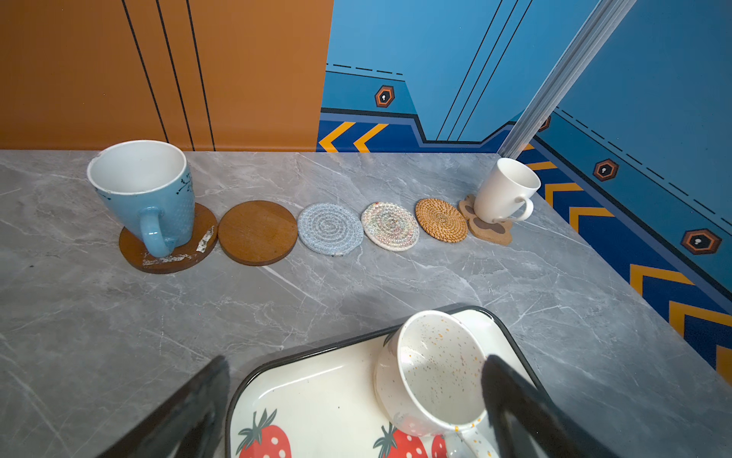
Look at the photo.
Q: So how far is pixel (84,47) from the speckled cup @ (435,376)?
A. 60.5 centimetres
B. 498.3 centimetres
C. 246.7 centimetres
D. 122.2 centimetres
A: A.
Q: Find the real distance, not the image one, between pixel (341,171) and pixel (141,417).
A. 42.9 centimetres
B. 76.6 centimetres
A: A.
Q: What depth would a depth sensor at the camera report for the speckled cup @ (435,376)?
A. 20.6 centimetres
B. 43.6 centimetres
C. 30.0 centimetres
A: C.
